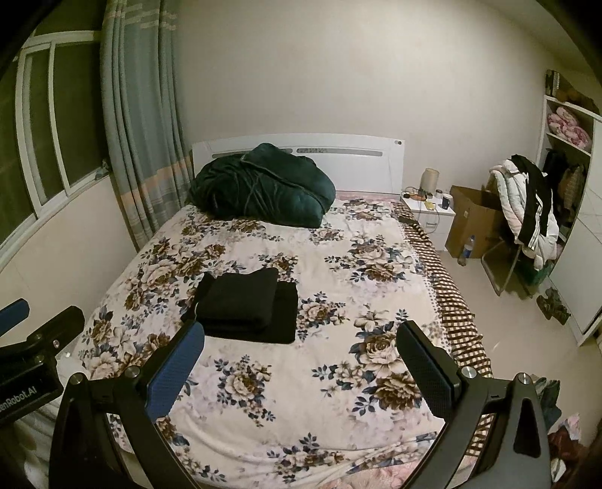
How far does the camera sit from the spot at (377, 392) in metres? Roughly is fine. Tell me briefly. It's 0.7 m away.
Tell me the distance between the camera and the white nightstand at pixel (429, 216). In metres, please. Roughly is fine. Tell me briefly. That's 1.9 m.
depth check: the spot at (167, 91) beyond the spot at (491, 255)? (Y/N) N
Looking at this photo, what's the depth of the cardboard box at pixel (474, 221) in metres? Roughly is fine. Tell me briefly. Somewhere near 1.8 m.
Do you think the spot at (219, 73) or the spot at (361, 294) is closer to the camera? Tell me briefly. That's the spot at (361, 294).
